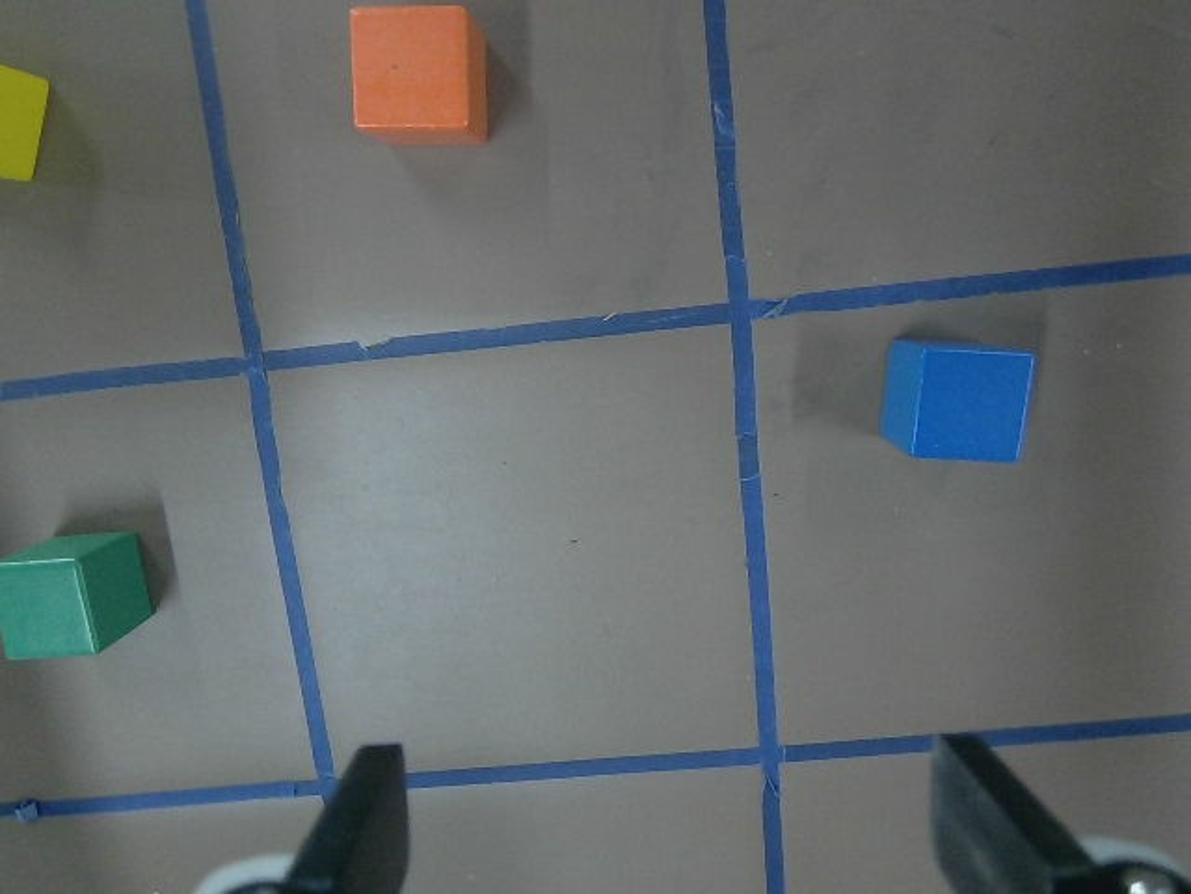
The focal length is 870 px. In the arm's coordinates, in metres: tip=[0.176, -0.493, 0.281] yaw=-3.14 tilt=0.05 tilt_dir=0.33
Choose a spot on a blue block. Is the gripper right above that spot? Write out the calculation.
Blue block: at (957, 399)
Going straight down, the gripper lands at: (648, 489)
Gap right in the image ≈ 0.134 m
Gap up in the image ≈ 0.048 m
Image right, in the arm's axes = (cos(yaw), sin(yaw)) = (cos(-3.14), sin(-3.14)) = (-1.000, -0.002)
Image up, in the arm's axes = (-sin(yaw), cos(yaw)) = (0.002, -1.000)
Move = gap right × image right + gap up × image up = 0.134 × (-1.000, -0.002) + 0.048 × (0.002, -1.000) = (-0.134, -0.048) m
Target = tip + move = (0.176, -0.493) + (-0.134, -0.048) = (0.042, -0.541) m
Length of the move = √((-0.134)² + (-0.048)²) = 0.142 m
Lined up (within 0.02 m)? 0.142 ≥ 0.02, so no
